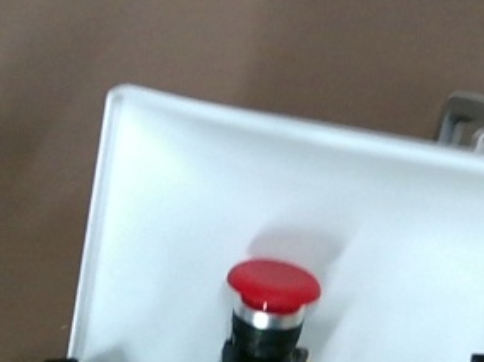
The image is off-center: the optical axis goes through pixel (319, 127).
> Could you estimate the x, y, z coordinates of the red button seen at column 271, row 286 relative to the camera? I'd like them in inches, and the axes are x right, y down, z forward.
(-0.7, 2.3, 9.7)
